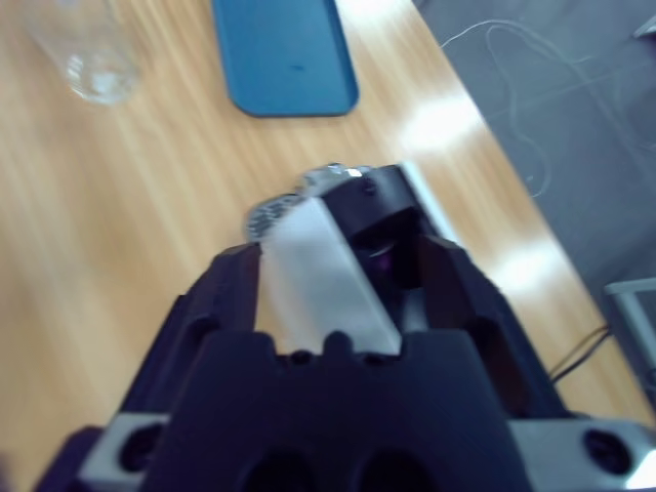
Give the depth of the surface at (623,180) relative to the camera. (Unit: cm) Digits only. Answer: 177
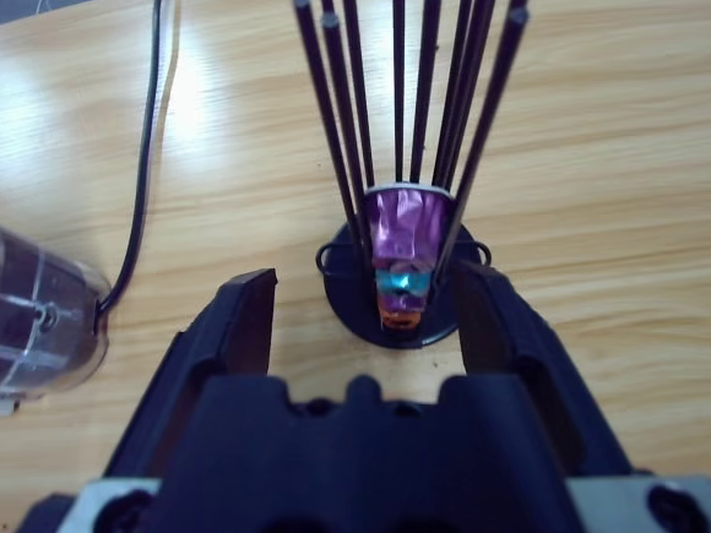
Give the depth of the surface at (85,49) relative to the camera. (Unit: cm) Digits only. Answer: 38
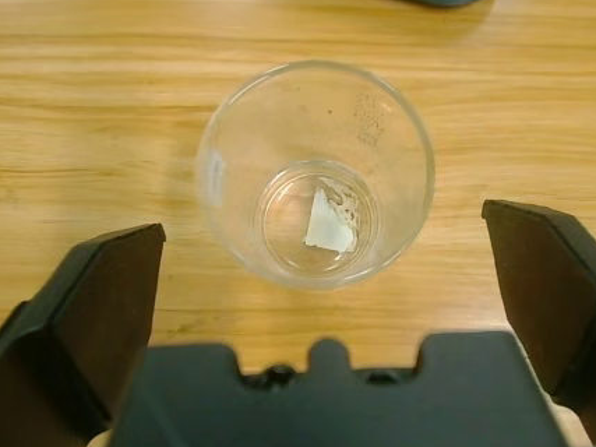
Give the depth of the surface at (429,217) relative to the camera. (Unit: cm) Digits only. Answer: 20
